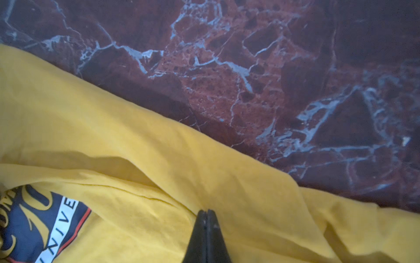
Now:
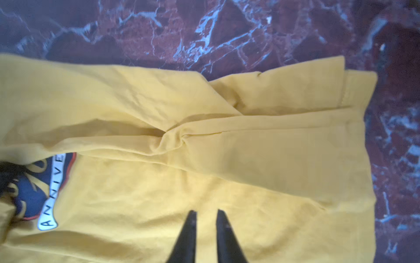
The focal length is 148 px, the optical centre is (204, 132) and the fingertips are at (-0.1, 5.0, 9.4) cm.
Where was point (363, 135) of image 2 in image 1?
out of view
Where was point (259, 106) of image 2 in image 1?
[365, 255]
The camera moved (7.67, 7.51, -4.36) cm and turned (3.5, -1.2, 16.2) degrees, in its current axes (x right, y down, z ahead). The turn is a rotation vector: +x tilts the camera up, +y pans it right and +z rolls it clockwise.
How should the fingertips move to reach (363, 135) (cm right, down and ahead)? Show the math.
Same point in image 1: out of view, so can't triangulate
Estimated depth ≈ 12.2 cm
Right of the camera = (x − centre x) × depth / focal length = (363 − 204) × 12.2 / 148 = 13.1 cm
Down from the camera = (y − centre y) × depth / focal length = (135 − 132) × 12.2 / 148 = 0.2 cm
Offset = (right, down, depth) − fingertips = (13.1, 0.2, 12.2) − (-0.1, 5.0, 9.4) = (13.2, -4.8, 2.8) cm
Between the fingers? no
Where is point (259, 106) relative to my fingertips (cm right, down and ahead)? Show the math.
Same point in image 1: (365, 255)
Lens distortion: small
Without the rotation = (365, 255) rotated by (-3.5, 1.2, -16.2) degrees = (411, 219)
Parallax in x = 411 − 259 = 152 px
Pixels from centre = 411 − 204 = 207 px
Depth = (focal length × move right − pixels from centre × move ahead) / parallax = (148 × 7.67 − 207 × (-4.36)) / 152 = (1135.16 − (-902.52)) / 152 = 2037.68 / 152 = 13.4 cm
Right of the camera ≈ 5.0 cm
Down from the camera ≈ -2.2 cm
Offset = (right, down, depth) − fingertips = (5.0, -2.2, 13.4) − (-0.1, 5.0, 9.4) = (5.1, -7.2, 4.0) cm
Between the fingers? no
